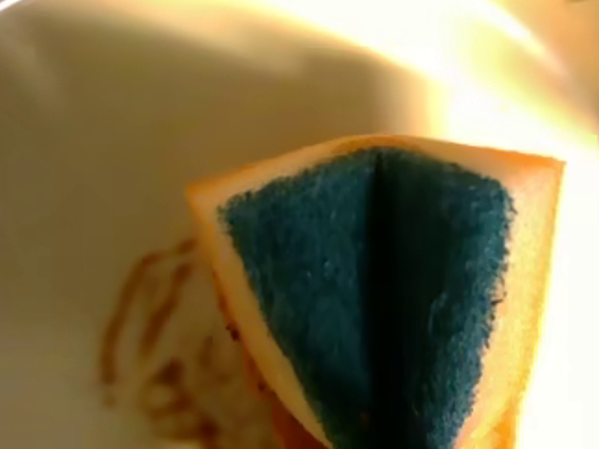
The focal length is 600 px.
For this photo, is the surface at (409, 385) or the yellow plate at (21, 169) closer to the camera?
In this photo, of the surface at (409, 385) and the yellow plate at (21, 169), the one closer to the camera is the surface at (409, 385).

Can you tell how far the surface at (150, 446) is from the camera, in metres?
The estimated depth of the surface at (150, 446) from the camera is 0.113 metres.

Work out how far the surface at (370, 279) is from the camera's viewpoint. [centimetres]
The estimated depth of the surface at (370, 279) from the camera is 7.6 centimetres.

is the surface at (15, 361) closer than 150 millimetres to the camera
yes

